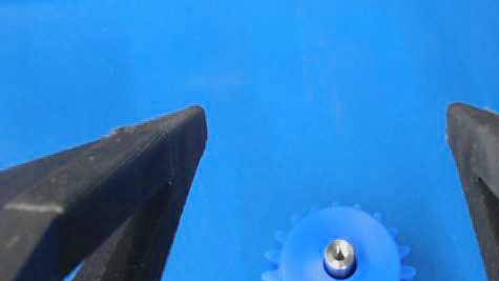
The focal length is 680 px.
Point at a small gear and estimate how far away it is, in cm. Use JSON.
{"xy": [338, 263], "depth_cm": 26.1}
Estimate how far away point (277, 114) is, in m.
0.350
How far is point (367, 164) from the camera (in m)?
0.336
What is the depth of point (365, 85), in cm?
36.0
